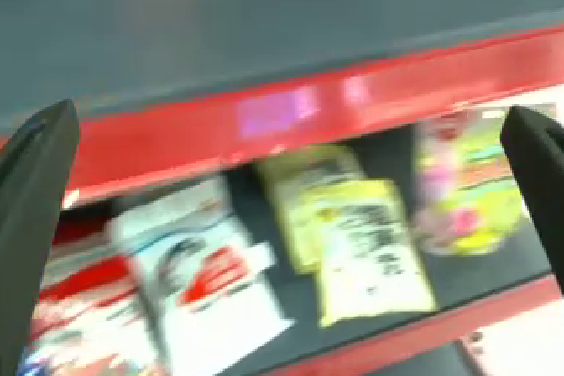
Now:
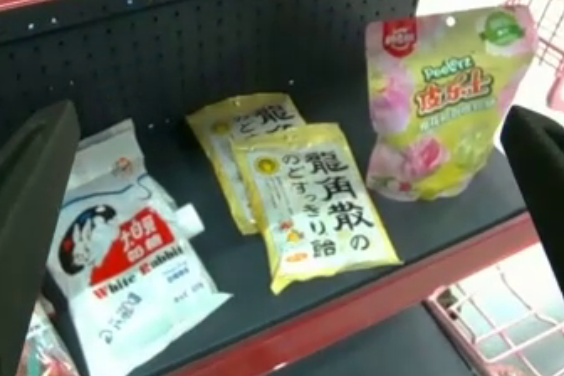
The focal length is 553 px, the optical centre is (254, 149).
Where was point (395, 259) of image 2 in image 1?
[431, 305]
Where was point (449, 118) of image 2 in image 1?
[486, 191]
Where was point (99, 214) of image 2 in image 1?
[189, 246]
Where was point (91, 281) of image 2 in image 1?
[180, 302]
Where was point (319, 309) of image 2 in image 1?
[363, 342]
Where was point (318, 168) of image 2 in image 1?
[370, 220]
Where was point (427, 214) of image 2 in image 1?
[462, 268]
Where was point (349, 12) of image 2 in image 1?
hidden
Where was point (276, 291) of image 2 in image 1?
[325, 325]
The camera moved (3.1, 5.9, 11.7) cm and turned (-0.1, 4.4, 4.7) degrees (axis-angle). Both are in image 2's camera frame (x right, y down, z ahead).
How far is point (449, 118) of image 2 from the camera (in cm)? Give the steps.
In image 1: (486, 191)
Lens distortion: small
Corrected for the turn = (486, 191) rotated by (0.1, -4.4, -4.7) degrees = (440, 172)
Shift in y = 172 - 118 = 54 px
Pixels from centre = 172 - 149 = 23 px
Depth = (focal length · move down - pixels from centre · move ahead) / shift = (553 · 5.9 - 23 · 11.7) / 54 = (3262.7 - 269.1) / 54 = 2993.6 / 54 = 55.4 cm
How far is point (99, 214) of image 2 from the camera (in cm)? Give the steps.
In image 1: (189, 246)
Lens distortion: small
Corrected for the turn = (189, 246) rotated by (0.1, -4.4, -4.7) degrees = (154, 253)
Shift in x = 154 - 99 = 55 px
Pixels from centre = 154 - 254 = -100 px
Depth = (focal length · move right - pixels from centre · move ahead) / shift = (553 · 3.1 - (-100) · 11.7) / 55 = (1714.3 - (-1170)) / 55 = 2884.3 / 55 = 52.4 cm
